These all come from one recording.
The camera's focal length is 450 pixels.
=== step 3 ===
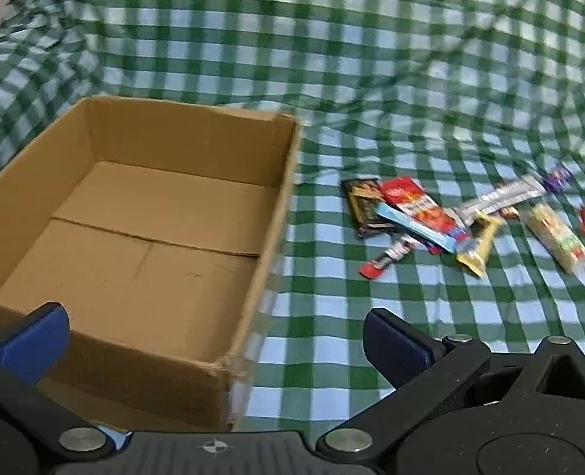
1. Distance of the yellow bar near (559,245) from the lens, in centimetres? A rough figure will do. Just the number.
52
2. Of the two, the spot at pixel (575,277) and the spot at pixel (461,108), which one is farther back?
spot at pixel (461,108)
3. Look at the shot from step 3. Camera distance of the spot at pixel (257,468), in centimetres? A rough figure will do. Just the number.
5
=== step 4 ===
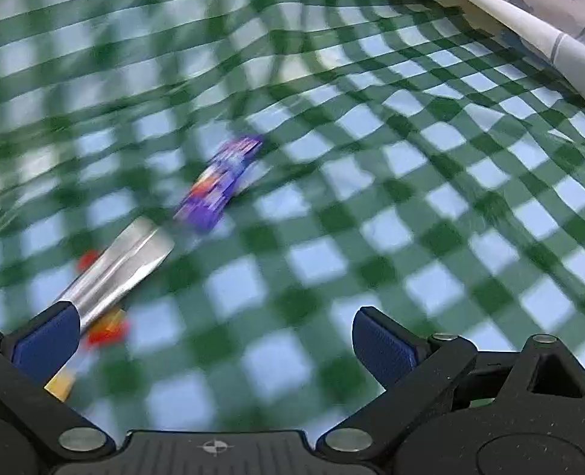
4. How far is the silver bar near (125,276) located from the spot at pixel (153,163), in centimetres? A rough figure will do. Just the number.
13
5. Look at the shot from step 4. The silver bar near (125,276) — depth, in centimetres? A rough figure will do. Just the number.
26
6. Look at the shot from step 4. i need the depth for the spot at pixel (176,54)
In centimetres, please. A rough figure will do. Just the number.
41
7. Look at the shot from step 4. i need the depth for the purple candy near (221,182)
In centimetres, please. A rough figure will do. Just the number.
32
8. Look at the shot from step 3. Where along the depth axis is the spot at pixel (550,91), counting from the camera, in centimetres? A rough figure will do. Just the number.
73
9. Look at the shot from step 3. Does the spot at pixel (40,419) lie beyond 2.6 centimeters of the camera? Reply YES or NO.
YES
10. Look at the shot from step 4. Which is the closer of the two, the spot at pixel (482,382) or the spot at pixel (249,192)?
spot at pixel (482,382)
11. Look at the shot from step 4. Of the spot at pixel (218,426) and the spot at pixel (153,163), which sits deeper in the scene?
spot at pixel (153,163)
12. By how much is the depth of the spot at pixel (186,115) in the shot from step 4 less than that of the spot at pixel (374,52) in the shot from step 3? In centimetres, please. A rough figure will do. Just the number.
32
